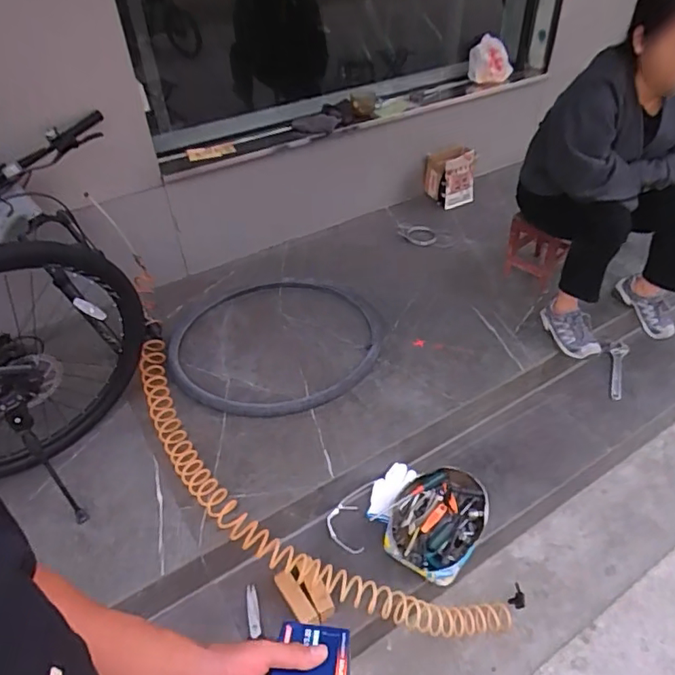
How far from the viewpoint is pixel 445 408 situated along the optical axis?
5.188ft

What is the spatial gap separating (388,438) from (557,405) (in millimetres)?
633

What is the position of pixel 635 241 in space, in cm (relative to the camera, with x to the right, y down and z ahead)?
(91.1, -29.3, 165.4)

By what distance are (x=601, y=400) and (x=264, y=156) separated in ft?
4.88

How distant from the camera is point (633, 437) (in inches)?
66.06

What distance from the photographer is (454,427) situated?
1.60 m

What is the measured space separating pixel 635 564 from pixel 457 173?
5.046 ft

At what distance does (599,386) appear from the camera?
1.79 m

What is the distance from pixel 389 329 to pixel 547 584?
2.901 ft

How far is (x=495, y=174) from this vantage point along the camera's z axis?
244.1 cm

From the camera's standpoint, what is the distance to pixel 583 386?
1805mm

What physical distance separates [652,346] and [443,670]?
1.25 metres

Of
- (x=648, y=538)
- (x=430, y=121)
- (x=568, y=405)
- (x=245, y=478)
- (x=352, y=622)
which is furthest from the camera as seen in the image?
(x=430, y=121)

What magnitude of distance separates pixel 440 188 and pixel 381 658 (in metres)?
1.79

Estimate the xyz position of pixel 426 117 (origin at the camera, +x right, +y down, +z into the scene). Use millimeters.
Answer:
(350, -860, 2123)

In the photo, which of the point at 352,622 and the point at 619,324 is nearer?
the point at 352,622

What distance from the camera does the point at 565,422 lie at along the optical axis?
5.656 ft

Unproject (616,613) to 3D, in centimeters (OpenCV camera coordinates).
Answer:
(72.9, 72.1, 141.6)

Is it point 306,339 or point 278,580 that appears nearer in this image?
point 278,580

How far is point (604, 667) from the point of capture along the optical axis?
132.4cm

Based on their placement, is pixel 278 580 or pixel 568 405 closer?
pixel 278 580

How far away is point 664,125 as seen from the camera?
1.40 metres

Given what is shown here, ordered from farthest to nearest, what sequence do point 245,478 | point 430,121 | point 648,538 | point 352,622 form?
1. point 430,121
2. point 648,538
3. point 245,478
4. point 352,622
